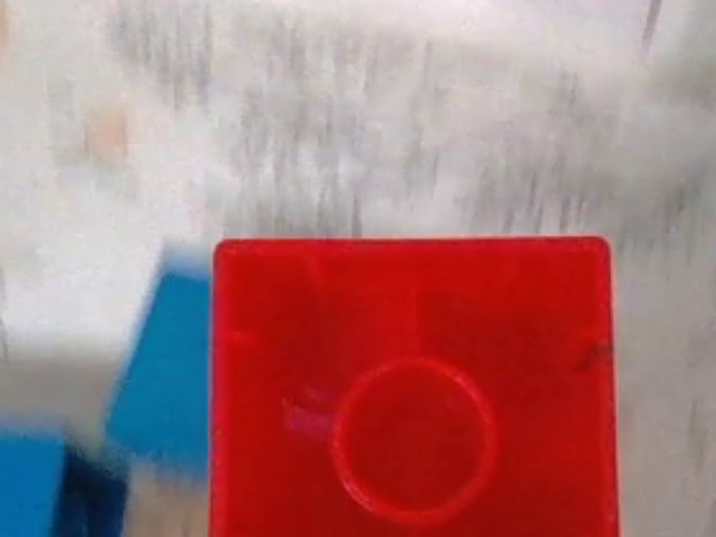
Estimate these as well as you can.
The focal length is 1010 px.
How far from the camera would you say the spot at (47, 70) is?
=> 8 in
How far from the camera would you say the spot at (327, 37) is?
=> 8 in
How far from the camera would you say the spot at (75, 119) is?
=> 8 in
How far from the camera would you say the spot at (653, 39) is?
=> 6 in
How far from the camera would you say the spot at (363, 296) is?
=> 3 in
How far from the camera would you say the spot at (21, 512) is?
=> 6 in
